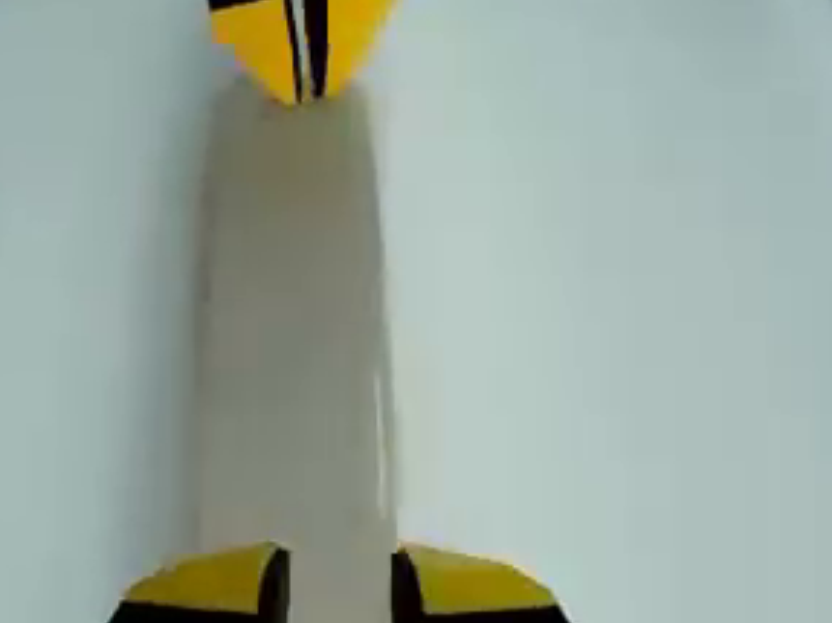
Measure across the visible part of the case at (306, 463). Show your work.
Real size ≈ 5.9 cm
Opposite edges: (189, 468), (389, 461)
Size in the image = √((389 − 189)² + (468 − 461)²) = 200 px
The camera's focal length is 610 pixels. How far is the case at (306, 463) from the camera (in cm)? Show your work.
Distance from the camera = focal length × real size / size in the image = 610 × 5.9 / 200 = 18.0 cm
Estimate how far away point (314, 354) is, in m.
0.186
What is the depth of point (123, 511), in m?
0.165
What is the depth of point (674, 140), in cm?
23.1
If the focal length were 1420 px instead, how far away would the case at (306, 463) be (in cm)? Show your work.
Distance from the camera = focal length × real size / size in the image = 1420 × 5.9 / 200 = 41.9 cm
